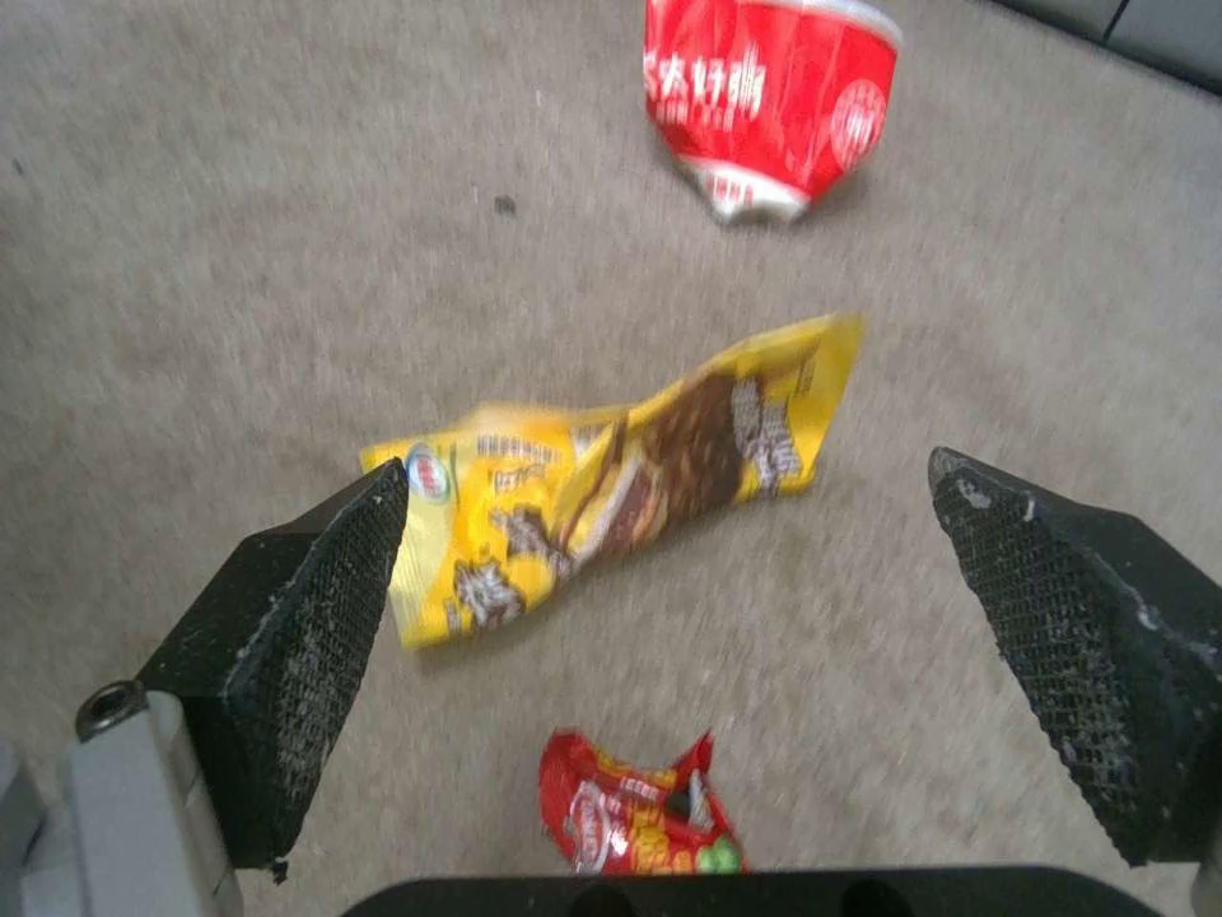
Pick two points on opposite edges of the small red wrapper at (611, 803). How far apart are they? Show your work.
Actual size ~ 5.7 cm
Endpoints: (539, 803), (721, 803)
Apparent size = 721 - 539 = 182 px
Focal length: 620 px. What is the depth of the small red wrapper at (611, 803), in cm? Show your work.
Distance from the camera = focal length * actual size / apparent size = 620 * 5.7 / 182 = 19.4 cm
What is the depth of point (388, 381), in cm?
26.9
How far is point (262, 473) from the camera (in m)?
0.236
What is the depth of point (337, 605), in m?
0.095
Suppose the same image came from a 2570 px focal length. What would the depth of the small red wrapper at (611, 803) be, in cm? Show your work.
Distance from the camera = focal length * actual size / apparent size = 2570 * 5.7 / 182 = 80.5 cm
